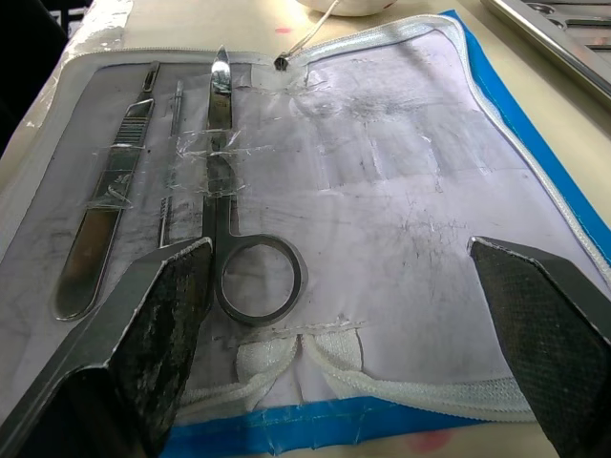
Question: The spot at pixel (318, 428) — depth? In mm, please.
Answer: about 80 millimetres

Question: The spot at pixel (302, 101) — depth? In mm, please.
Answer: about 155 millimetres

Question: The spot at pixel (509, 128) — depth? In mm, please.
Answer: about 141 millimetres

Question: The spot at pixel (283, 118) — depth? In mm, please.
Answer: about 147 millimetres

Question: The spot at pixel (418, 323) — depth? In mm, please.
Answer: about 94 millimetres

